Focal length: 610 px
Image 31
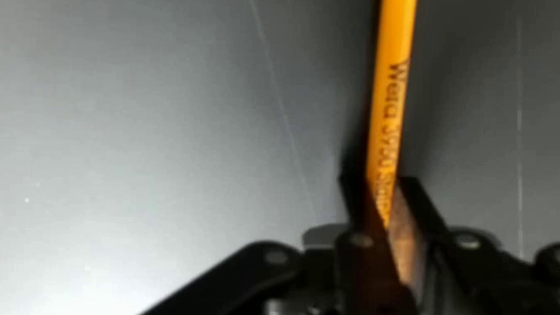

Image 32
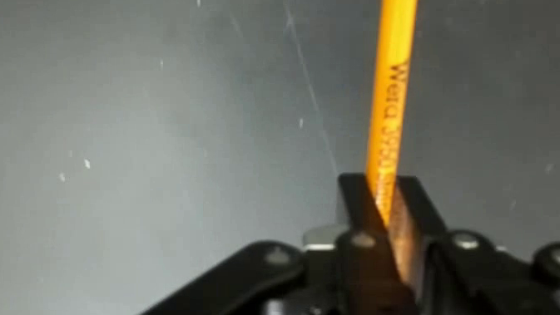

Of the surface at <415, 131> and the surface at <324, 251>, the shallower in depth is the surface at <324, 251>.
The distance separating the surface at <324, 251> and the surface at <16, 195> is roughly 0.187m.
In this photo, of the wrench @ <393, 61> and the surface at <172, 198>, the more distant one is the surface at <172, 198>.
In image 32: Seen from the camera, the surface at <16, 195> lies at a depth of 0.270m.
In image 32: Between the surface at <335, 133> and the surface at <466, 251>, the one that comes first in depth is the surface at <466, 251>.
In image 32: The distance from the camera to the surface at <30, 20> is 0.250m.
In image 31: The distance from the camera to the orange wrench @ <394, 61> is 0.148m.
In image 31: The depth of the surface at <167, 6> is 0.142m.
